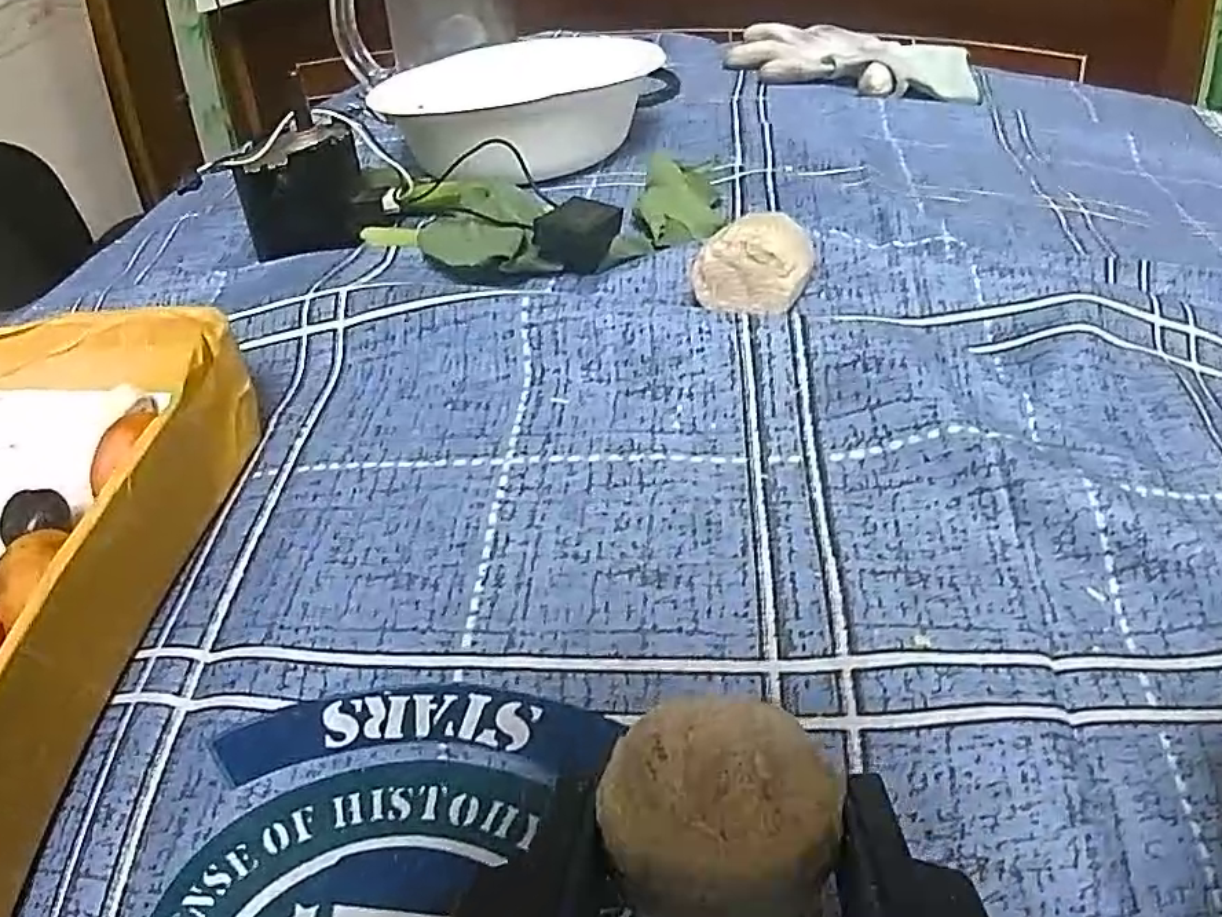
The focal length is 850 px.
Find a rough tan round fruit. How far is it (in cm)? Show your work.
Pixel: (719, 817)
Endpoints: (594, 803), (840, 837)
Size in pixels = sqrt((840 - 594)**2 + (837 - 803)**2) = 248 px
Actual size ~ 3.0 cm
Depth = focal length * actual size / size in pixels = 850 * 3.0 / 248 = 10.3 cm
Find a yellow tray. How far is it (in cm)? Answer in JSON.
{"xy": [28, 693], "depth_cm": 13.9}
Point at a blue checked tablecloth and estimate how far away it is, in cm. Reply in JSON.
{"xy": [1074, 472], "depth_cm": 22.2}
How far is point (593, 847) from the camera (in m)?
0.098
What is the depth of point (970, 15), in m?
0.737
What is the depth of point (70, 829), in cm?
14.8
